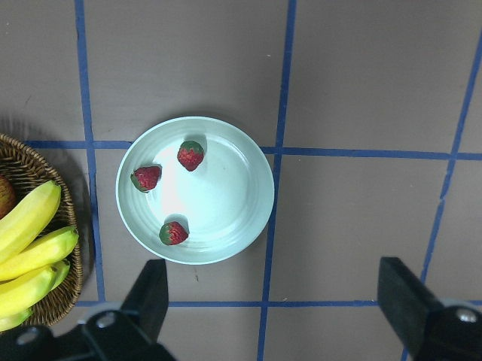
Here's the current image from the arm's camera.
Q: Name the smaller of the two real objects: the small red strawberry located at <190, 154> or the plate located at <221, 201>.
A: small red strawberry
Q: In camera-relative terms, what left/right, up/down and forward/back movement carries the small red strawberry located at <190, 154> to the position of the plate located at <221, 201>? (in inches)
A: right: 1.3, then down: 2.3, then forward: 2.0
